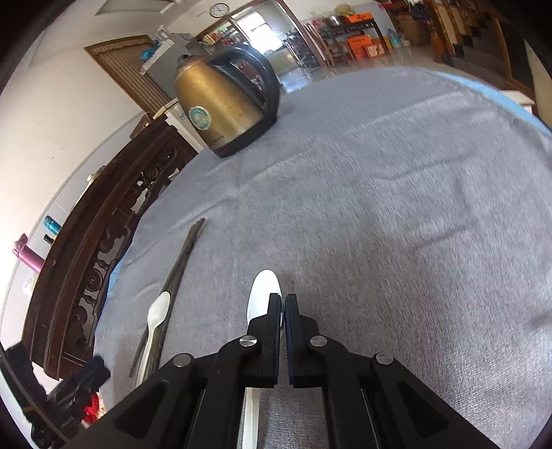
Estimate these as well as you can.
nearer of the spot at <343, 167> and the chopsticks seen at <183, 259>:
the spot at <343, 167>
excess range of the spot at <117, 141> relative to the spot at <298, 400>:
1285 millimeters
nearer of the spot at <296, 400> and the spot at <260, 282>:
the spot at <296, 400>
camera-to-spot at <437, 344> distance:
79 millimeters
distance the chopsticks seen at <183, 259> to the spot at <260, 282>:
141 millimeters
